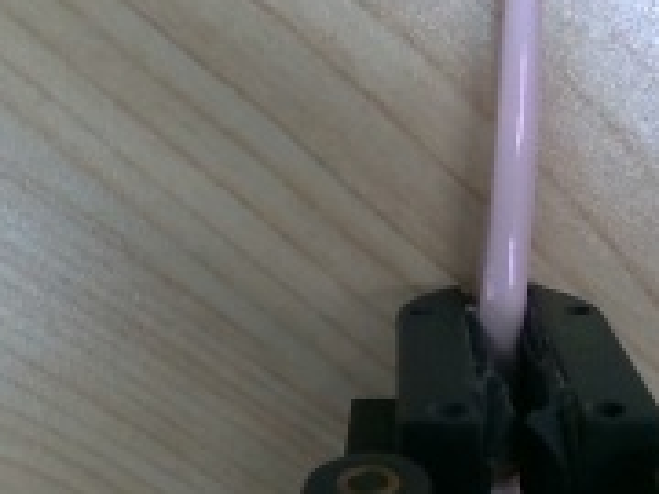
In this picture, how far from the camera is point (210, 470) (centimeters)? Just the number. 11.8
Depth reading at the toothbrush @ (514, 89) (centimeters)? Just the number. 10.0
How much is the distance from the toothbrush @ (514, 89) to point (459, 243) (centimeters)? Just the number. 2.1
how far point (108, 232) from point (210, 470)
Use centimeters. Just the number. 3.7
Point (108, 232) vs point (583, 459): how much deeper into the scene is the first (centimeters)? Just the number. 4.5
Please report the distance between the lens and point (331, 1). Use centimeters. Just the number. 10.3
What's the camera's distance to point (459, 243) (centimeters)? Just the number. 10.3
